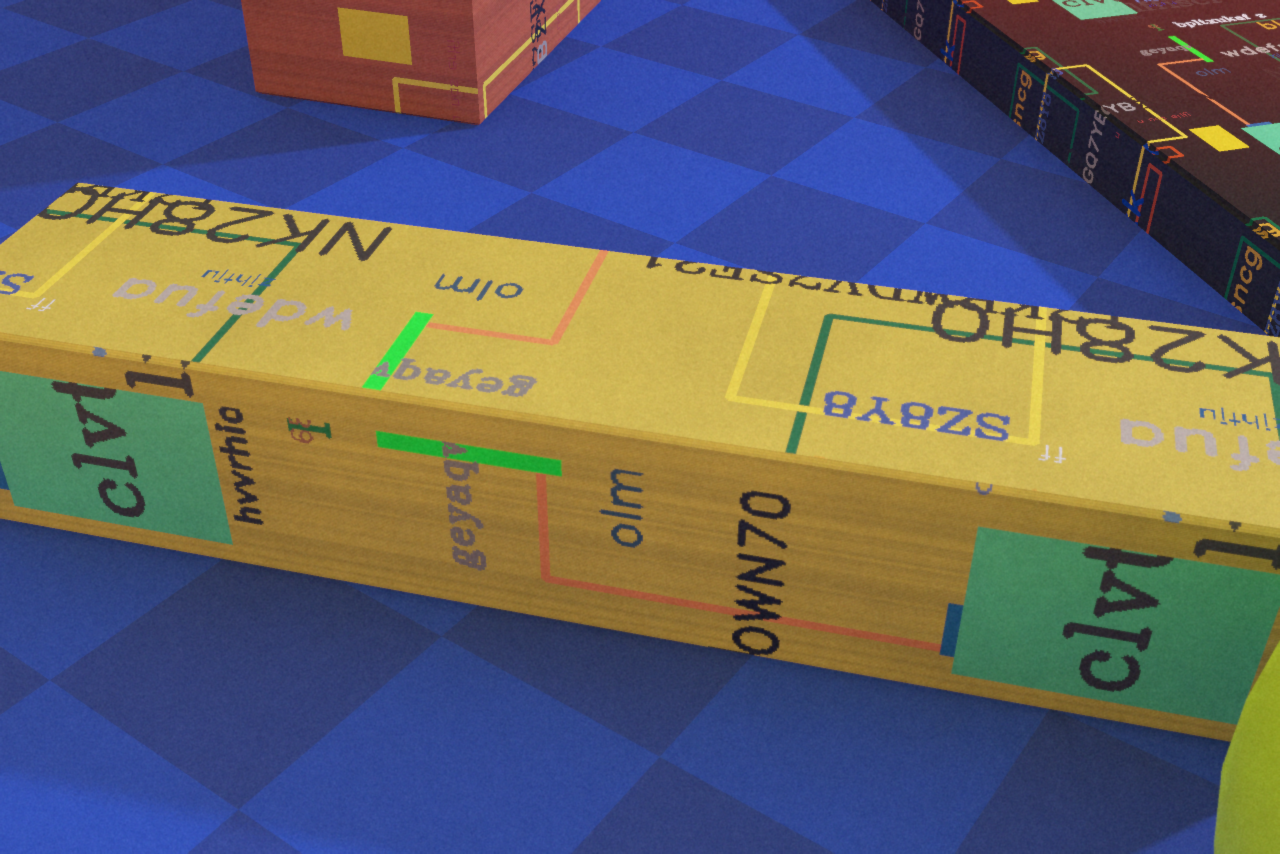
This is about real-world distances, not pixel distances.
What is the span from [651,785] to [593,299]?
0.069 m

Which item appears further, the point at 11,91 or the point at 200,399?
the point at 11,91

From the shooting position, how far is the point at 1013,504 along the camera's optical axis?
17.6 centimetres

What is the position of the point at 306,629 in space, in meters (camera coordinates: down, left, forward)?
(0.029, 0.047, 0.206)

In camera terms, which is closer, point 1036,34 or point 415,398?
point 415,398

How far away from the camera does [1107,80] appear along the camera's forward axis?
32.2 centimetres

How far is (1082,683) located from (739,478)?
5.3cm

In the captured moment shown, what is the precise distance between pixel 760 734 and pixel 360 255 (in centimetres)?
9.3

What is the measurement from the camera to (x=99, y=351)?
7.85 inches

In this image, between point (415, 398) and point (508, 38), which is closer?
point (415, 398)

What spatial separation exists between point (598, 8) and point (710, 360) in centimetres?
23.2

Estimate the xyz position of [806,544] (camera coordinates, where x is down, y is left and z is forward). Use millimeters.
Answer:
(15, -21, 188)

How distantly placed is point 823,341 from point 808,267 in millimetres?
90

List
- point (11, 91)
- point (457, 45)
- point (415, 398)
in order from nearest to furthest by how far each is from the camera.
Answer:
point (415, 398)
point (457, 45)
point (11, 91)

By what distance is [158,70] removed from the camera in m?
0.367

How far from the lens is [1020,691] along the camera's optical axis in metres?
0.193

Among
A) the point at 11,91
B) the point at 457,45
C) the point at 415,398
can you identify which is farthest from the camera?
the point at 11,91

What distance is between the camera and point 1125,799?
183 mm

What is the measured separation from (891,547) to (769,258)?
0.118 metres

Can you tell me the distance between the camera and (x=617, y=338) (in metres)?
0.202

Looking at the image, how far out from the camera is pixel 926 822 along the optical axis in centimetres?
18.0

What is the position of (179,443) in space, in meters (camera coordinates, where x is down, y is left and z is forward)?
(0.002, 0.065, 0.205)

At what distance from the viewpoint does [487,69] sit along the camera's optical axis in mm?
338
